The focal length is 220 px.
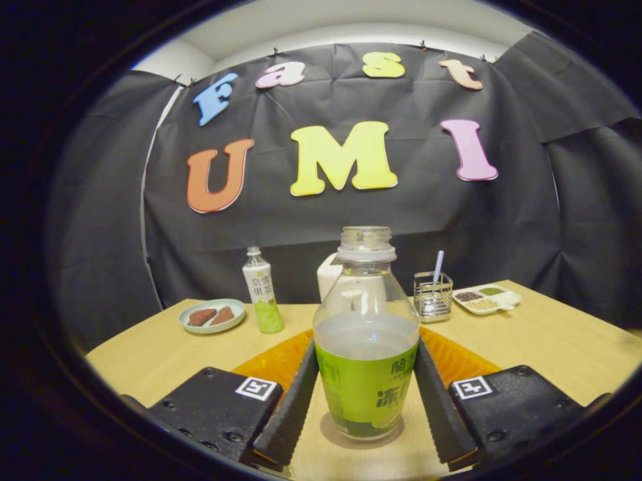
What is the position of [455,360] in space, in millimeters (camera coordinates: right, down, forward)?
(64, 72, 77)

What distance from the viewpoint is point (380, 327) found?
9.4cm

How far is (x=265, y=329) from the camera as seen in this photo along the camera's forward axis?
43.9 centimetres

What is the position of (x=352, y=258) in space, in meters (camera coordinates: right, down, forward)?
(0.016, 0.011, 0.109)

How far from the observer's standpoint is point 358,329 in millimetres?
96

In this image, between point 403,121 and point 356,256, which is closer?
point 356,256

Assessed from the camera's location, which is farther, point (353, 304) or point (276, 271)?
point (276, 271)

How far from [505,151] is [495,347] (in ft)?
2.572

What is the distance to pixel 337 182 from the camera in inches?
25.49

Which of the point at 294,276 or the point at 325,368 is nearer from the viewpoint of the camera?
the point at 325,368

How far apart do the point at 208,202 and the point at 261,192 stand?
222 millimetres

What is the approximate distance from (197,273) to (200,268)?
0.031 m

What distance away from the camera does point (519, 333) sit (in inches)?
8.95

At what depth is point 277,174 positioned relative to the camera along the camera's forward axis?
67.0cm

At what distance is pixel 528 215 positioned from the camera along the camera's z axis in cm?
51.2

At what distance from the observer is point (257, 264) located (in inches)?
16.92

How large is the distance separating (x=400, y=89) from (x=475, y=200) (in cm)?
58.5
